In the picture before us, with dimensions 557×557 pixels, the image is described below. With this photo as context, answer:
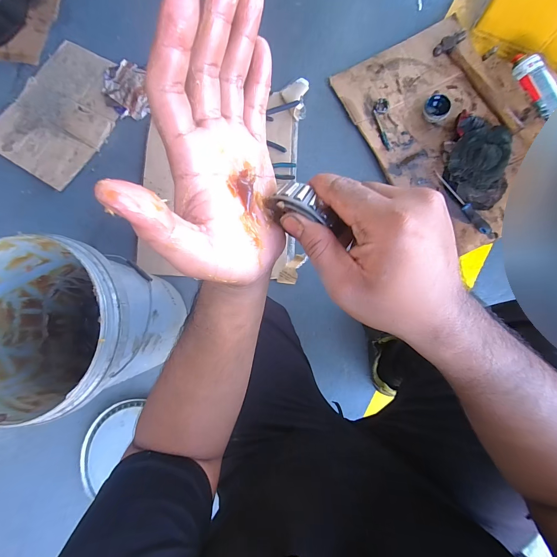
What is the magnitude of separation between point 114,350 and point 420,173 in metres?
0.850

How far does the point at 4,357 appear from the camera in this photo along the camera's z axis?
57.5cm

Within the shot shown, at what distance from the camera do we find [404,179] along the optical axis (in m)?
0.820

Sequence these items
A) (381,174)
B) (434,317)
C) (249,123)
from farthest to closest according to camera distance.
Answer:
(381,174), (249,123), (434,317)

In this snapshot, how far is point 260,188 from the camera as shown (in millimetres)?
209

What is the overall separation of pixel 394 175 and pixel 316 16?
60.8cm

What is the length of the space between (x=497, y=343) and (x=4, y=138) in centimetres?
138.3

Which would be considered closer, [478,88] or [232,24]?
[232,24]

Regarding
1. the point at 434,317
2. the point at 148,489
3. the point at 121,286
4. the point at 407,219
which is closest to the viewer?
the point at 407,219

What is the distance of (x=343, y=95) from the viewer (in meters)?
0.886

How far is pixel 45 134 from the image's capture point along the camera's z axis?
0.975 m

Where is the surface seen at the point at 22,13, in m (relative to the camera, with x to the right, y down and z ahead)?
(-0.948, -0.983, 1.074)

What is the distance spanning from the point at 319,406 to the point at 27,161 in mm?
1168

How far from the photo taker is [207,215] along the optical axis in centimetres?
16.7

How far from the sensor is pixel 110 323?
1.533 ft

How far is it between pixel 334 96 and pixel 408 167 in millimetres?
323

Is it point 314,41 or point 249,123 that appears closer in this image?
point 249,123

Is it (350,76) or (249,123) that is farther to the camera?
(350,76)

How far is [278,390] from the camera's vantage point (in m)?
0.506

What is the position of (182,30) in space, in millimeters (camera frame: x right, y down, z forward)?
(-47, -121, 142)

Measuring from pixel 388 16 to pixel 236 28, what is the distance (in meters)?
1.083

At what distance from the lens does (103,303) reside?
460 millimetres

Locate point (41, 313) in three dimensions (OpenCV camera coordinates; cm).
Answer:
(-55.0, 8.1, 67.3)
